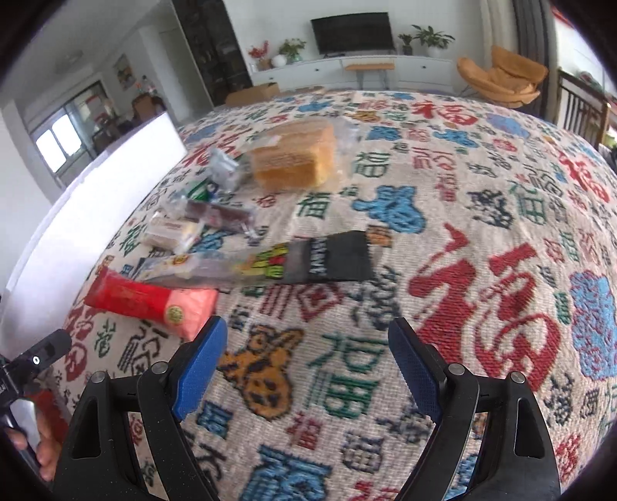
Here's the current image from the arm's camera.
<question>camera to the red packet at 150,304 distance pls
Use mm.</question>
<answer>140</answer>
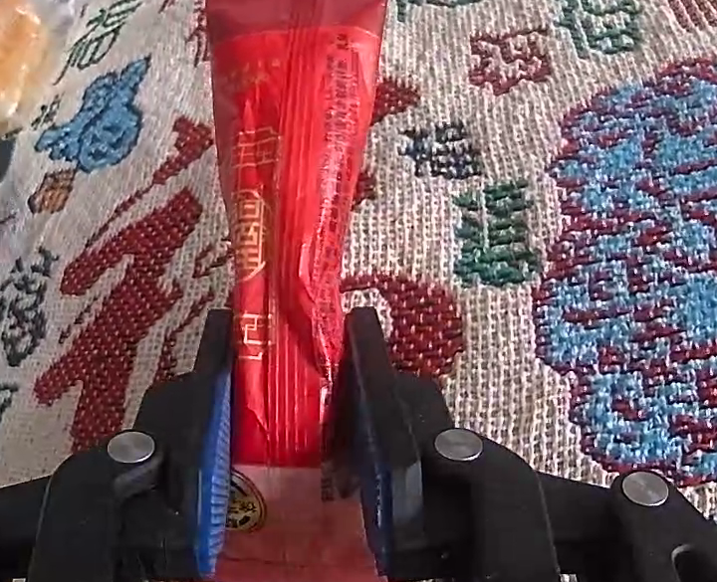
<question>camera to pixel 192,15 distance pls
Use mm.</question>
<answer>220</answer>
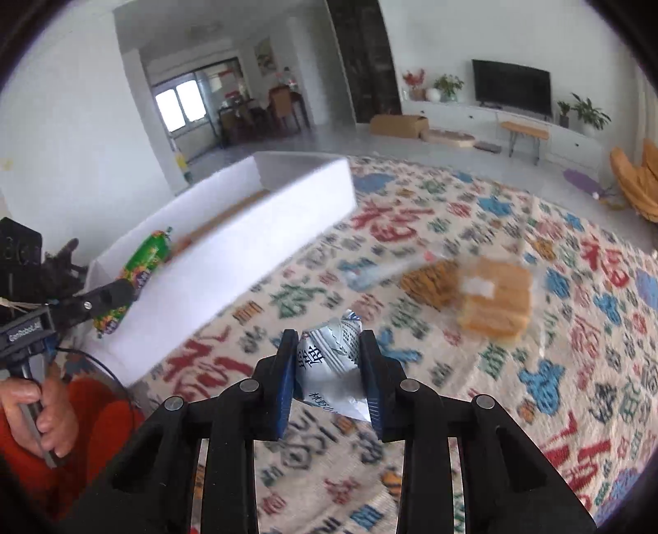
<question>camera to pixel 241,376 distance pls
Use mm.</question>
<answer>248</answer>
